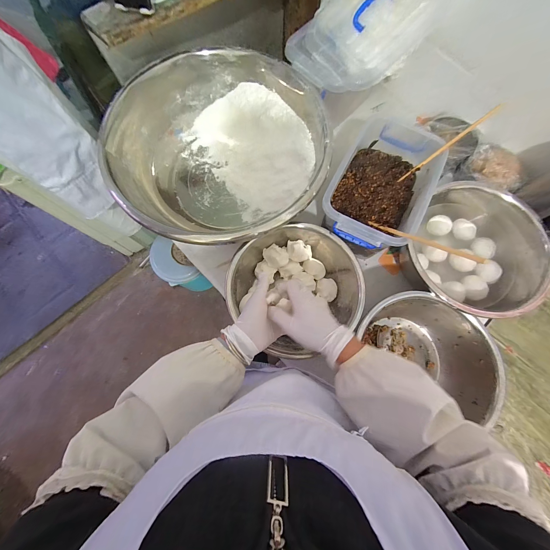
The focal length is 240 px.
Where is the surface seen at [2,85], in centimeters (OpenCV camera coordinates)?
(-44.8, -31.1, 39.1)

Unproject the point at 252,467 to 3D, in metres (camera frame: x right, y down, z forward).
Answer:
(-0.017, 0.142, 0.176)

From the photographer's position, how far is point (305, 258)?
0.543m

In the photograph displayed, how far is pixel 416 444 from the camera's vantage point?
25.5 cm

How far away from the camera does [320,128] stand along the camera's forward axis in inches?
20.78

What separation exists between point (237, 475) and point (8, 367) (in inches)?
65.85

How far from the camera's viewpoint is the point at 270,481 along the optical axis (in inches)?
6.64

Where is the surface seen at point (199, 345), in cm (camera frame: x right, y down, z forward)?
(-10.5, 9.8, 32.9)

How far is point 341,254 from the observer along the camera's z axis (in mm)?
513

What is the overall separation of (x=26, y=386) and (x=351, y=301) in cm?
165.7

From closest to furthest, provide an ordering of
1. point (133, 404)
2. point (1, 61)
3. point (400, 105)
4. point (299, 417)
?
point (299, 417) → point (133, 404) → point (1, 61) → point (400, 105)

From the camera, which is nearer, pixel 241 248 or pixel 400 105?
pixel 241 248

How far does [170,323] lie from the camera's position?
4.152ft

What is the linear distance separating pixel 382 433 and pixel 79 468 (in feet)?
1.048

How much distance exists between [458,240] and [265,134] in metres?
0.547

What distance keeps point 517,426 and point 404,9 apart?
95.1cm

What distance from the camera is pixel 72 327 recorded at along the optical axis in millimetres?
1258

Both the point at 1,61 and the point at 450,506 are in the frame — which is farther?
the point at 1,61

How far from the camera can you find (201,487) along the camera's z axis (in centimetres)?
16.4

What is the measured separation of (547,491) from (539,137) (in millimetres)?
817

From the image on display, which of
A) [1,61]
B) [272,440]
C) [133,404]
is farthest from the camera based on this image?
[1,61]

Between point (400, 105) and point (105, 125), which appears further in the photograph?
point (400, 105)

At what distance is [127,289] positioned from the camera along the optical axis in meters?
1.316
